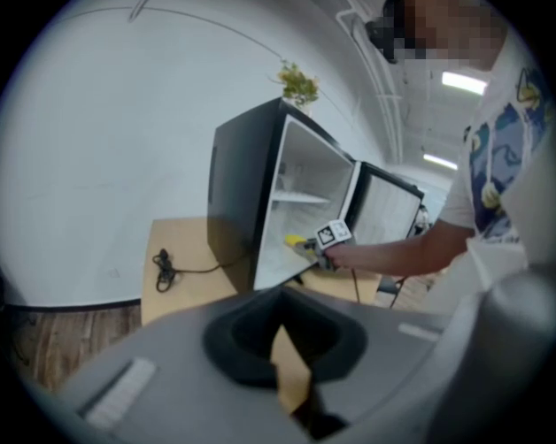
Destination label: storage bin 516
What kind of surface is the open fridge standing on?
A light wooden table
Where along the depth axis is the spot near 296,242, counting from the camera? Answer in centimeters. Tell me briefly.
That's 51.8 centimeters.
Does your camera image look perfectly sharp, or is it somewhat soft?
It looks somewhat soft and blurry, with dark rounded corners from the wide lens.
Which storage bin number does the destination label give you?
The label gives storage bin 516.
Depth difference? the point at 362,179 vs. the fridge near 243,199. Answer in centimeters. Tell me briefly.
About 17.0 centimeters further away.
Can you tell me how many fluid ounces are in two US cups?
16 fluid ounces
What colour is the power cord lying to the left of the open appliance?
Black
